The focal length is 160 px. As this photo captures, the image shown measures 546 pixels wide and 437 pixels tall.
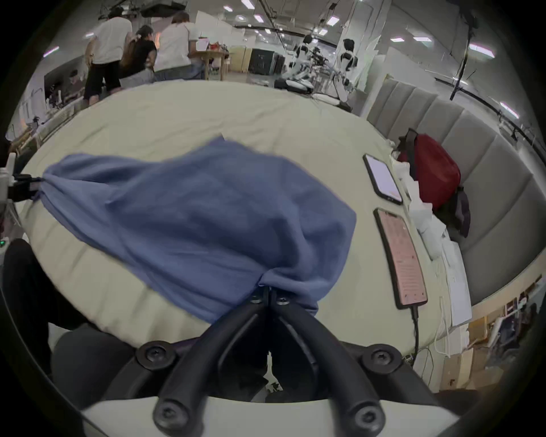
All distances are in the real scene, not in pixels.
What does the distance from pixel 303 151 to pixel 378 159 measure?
244mm

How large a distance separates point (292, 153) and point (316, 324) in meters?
0.278

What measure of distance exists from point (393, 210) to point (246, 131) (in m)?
0.332

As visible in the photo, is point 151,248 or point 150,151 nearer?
point 151,248

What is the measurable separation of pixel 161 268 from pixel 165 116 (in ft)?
1.306

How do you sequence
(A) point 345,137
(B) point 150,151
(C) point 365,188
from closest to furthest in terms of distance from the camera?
(B) point 150,151 → (C) point 365,188 → (A) point 345,137

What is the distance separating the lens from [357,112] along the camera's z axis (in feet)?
7.790

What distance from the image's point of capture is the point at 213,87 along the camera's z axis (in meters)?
0.580

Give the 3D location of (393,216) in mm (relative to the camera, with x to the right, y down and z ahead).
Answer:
(211, -3, 234)

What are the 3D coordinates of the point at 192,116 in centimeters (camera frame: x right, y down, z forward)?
(-20.0, -25.2, 31.5)

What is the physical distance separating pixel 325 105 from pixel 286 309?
3.193 feet

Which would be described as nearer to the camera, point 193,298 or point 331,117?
point 193,298

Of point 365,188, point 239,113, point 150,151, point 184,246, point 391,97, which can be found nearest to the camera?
point 184,246

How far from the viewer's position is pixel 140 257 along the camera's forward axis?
0.405 ft

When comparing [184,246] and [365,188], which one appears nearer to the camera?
[184,246]

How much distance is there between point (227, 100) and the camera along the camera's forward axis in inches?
17.09

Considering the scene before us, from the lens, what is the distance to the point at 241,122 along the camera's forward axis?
327 mm

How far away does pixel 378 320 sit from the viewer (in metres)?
0.133

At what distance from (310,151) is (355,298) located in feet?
0.888

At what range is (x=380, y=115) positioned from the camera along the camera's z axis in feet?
2.147

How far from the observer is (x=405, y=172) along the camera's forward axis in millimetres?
347

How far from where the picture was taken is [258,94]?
22.55 inches

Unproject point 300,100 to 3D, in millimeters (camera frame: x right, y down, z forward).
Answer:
(134, -571, 643)
